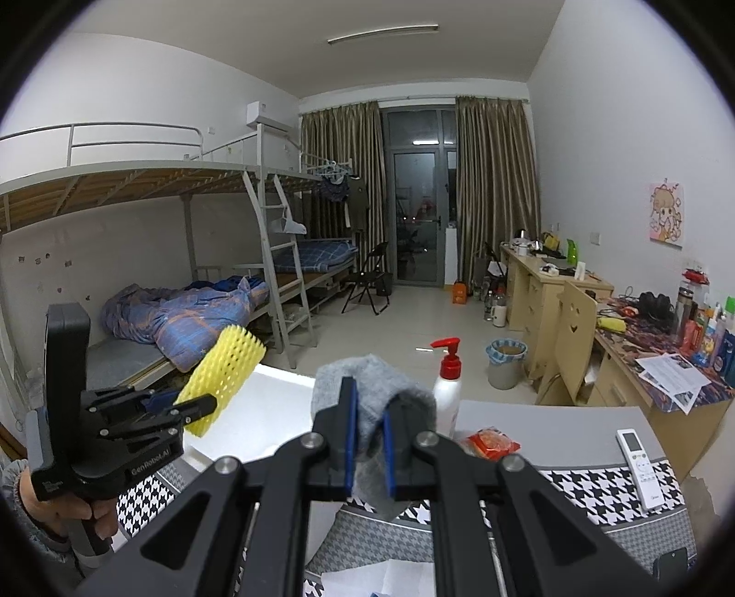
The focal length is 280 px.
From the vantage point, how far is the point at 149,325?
4.253 feet

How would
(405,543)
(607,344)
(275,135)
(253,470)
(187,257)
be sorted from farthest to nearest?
(275,135)
(187,257)
(607,344)
(405,543)
(253,470)

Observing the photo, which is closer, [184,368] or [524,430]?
[524,430]

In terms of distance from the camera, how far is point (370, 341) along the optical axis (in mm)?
2476

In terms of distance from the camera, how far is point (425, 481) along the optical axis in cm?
6.6

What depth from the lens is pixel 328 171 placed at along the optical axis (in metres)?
2.929

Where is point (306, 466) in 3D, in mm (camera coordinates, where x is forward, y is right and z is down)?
(69, -17, 43)

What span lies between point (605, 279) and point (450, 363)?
1.951 meters

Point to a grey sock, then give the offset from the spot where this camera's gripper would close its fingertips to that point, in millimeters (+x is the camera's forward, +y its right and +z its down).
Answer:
(372, 391), offset (-21, 1, -6)

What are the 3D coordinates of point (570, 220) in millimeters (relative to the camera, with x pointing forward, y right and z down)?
(2051, 1911, -871)

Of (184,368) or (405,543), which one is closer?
(405,543)

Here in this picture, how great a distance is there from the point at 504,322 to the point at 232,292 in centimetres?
243.3

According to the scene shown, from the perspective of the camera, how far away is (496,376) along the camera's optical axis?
1.676 metres

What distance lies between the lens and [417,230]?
3.829 metres

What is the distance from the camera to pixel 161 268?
1.956m

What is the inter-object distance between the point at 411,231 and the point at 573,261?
92.32 inches

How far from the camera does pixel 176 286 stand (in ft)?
7.013

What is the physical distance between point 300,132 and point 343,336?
3.276 m
